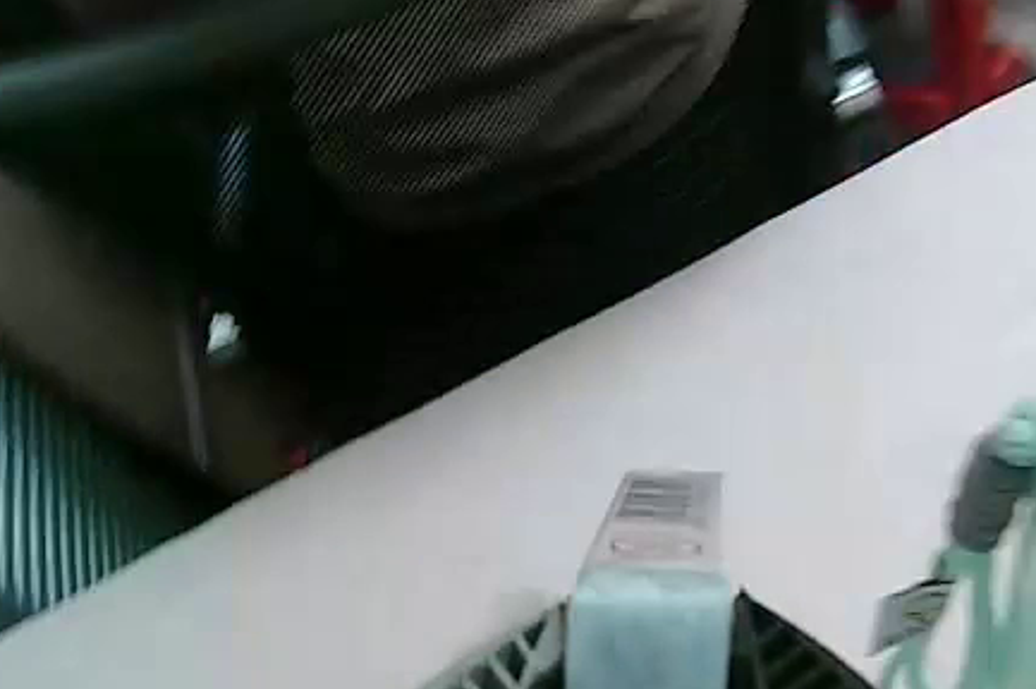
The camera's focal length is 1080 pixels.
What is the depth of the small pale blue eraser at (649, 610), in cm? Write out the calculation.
Physical size ~ 1.8 cm
Edges: (571, 607), (734, 615)
Size in the image = sqrt((734 - 571)**2 + (615 - 607)**2) = 163 px
Distance = focal length * physical size / size in the image = 1080 * 1.8 / 163 = 11.9 cm
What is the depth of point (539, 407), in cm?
55.0
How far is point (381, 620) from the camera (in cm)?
51.6
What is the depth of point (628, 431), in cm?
52.1
